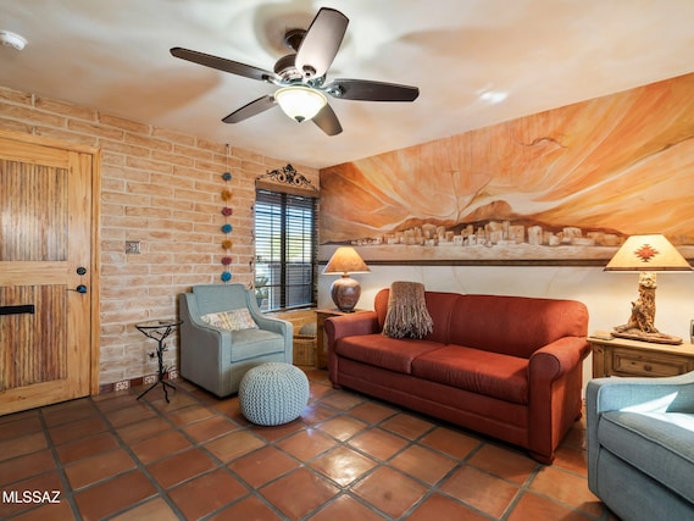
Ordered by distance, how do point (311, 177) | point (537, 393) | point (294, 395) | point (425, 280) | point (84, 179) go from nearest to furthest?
point (537, 393) < point (294, 395) < point (84, 179) < point (425, 280) < point (311, 177)

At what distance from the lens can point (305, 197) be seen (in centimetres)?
473

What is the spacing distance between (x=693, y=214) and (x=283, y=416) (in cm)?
312

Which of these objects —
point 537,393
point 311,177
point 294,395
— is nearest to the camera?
point 537,393

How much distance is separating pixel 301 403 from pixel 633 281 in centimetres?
260

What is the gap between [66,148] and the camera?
2.84 metres

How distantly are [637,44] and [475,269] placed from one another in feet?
6.34

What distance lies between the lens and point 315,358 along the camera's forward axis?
3890mm

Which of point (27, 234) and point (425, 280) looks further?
point (425, 280)

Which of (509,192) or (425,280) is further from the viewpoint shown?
(425,280)

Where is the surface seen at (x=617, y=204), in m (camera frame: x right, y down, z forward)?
(2.03, -0.42, 2.61)

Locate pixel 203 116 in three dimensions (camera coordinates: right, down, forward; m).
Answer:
(-1.27, -1.27, 3.05)

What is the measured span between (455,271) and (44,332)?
3.63m

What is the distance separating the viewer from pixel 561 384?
6.98 ft

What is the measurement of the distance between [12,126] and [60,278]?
1.20 meters

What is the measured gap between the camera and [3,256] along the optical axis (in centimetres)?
260

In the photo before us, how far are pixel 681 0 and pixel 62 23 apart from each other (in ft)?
10.3

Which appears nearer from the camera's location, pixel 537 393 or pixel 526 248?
pixel 537 393

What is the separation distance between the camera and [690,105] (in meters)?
2.34

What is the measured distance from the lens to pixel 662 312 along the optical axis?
2.46m

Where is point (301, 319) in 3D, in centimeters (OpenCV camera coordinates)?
(-60, 78, 459)

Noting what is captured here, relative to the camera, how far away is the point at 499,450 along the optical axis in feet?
7.22

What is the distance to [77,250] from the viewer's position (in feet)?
9.55
